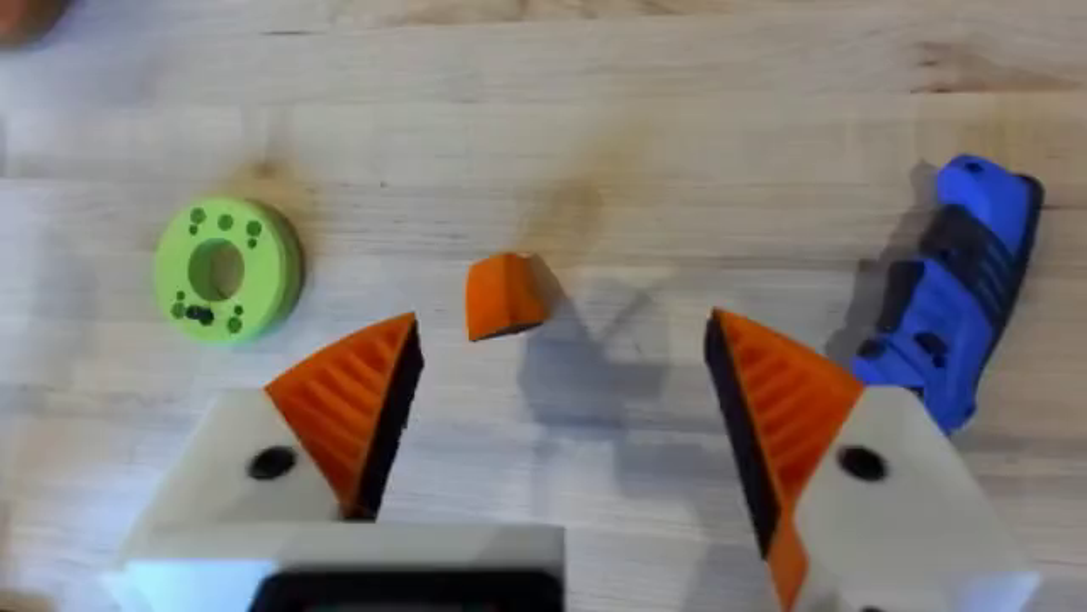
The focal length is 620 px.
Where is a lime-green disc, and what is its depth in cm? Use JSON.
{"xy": [228, 230], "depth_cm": 37.6}
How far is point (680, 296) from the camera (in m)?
0.337
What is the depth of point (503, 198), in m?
0.356
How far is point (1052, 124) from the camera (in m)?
0.305
